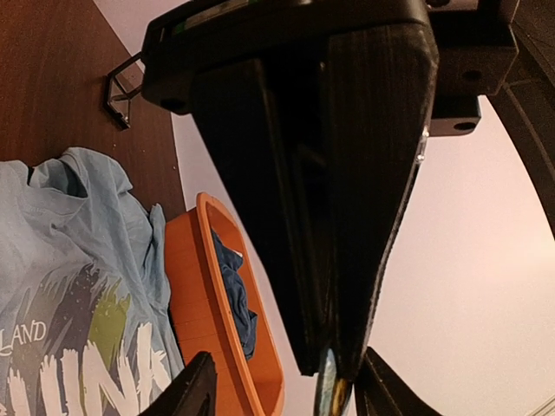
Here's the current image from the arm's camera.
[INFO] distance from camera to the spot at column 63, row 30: 27.9cm
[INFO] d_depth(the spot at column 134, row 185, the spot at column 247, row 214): 36.8cm
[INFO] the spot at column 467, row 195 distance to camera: 66.3cm
